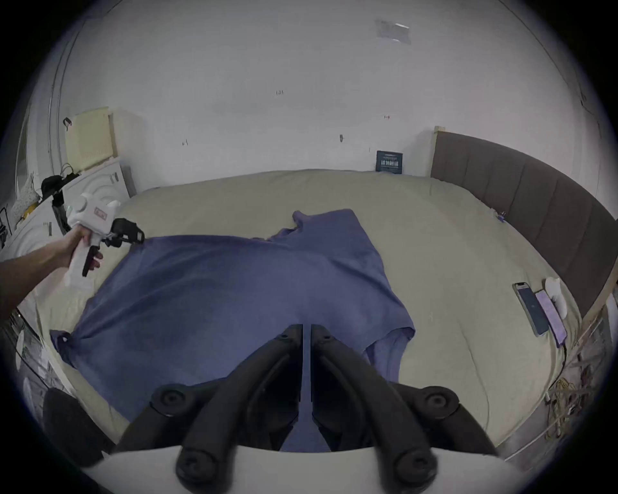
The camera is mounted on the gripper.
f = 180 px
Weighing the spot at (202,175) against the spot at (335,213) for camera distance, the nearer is the spot at (335,213).
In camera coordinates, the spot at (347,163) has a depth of 99 cm.
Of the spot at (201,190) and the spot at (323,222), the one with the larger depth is the spot at (201,190).
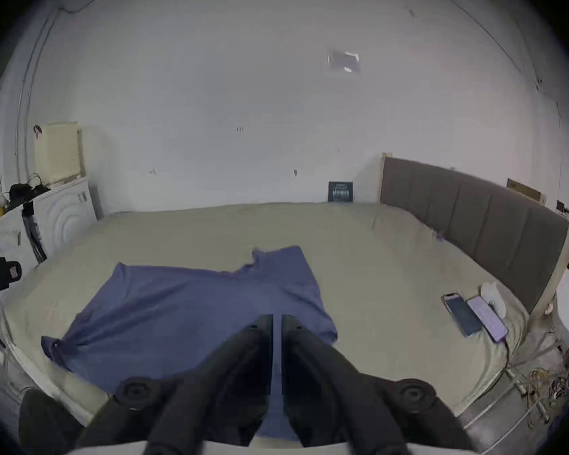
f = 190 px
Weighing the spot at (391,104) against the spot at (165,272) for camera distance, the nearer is the spot at (165,272).
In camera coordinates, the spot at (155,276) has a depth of 45 cm.
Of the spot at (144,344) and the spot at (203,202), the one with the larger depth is the spot at (203,202).
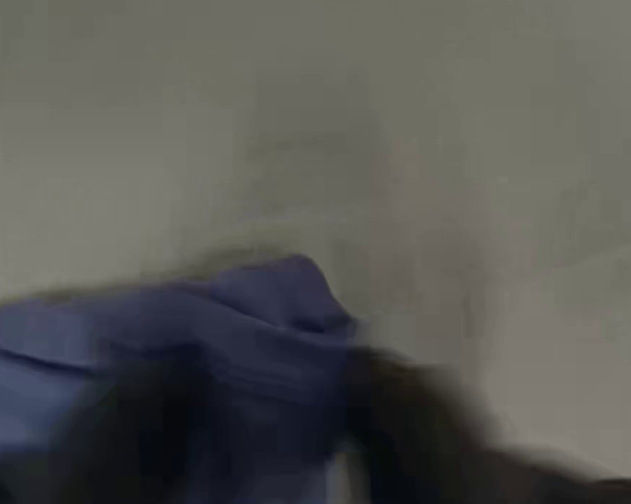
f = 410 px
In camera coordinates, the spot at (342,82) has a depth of 14 cm.
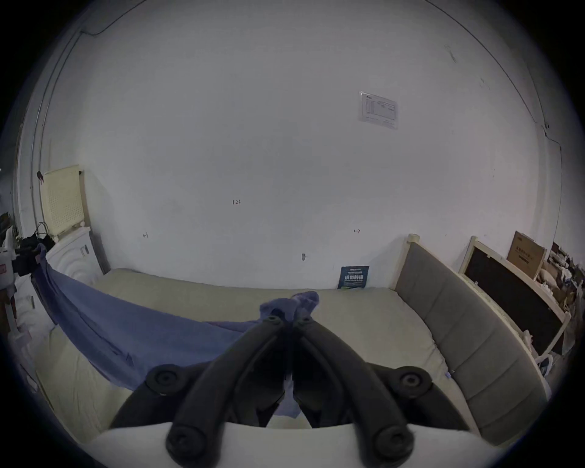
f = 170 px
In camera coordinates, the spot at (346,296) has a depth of 87 cm.
